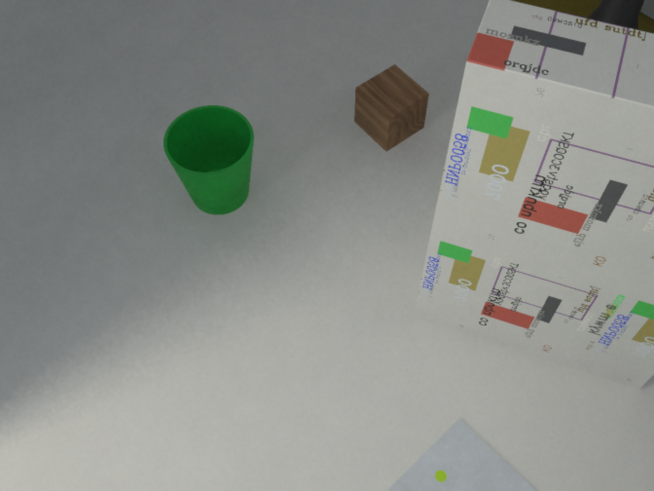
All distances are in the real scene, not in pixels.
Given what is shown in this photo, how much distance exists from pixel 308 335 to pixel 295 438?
0.299ft

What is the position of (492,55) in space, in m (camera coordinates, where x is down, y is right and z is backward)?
(-0.101, 0.088, -0.389)

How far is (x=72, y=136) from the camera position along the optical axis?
2.486 ft

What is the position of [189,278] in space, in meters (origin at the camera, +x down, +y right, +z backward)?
(0.030, -0.125, -0.668)

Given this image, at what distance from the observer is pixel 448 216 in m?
0.506

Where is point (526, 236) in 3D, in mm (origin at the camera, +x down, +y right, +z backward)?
(-6, 134, -493)

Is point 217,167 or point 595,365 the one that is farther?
point 217,167

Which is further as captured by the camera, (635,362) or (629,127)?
(635,362)

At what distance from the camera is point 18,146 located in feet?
2.465

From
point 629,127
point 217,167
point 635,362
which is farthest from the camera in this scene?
point 217,167

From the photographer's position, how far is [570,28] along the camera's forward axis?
0.399 meters

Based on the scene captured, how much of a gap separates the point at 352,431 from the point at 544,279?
0.643 feet

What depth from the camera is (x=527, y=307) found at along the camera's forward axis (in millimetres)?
565

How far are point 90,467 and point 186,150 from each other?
0.292 meters

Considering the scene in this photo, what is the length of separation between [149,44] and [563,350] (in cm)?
55.2

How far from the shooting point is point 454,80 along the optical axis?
796 millimetres

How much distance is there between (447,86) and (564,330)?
0.327m

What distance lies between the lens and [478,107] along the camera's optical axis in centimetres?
41.2

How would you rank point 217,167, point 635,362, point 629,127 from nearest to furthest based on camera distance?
point 629,127 < point 635,362 < point 217,167

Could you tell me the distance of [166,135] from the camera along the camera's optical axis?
0.655m

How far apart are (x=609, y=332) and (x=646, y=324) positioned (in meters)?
0.032

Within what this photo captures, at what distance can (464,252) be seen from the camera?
535 mm
